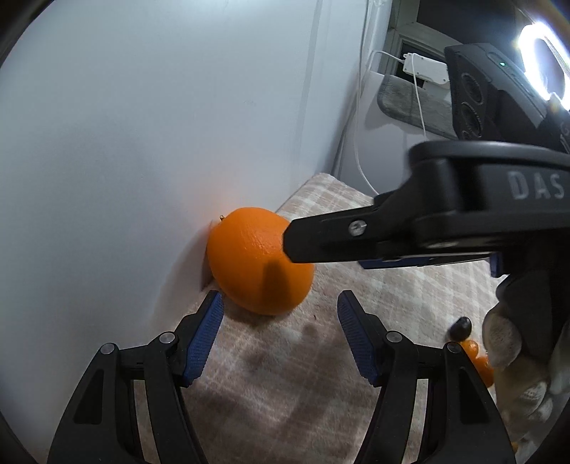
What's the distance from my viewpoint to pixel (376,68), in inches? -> Pixel (376,68) sits about 12.4 in away.
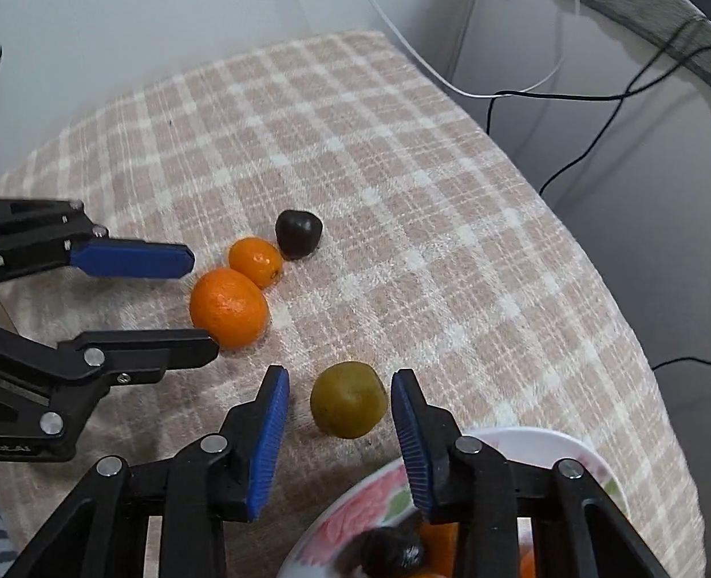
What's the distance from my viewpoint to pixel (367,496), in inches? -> Pixel (367,496) sits about 4.5 in away.
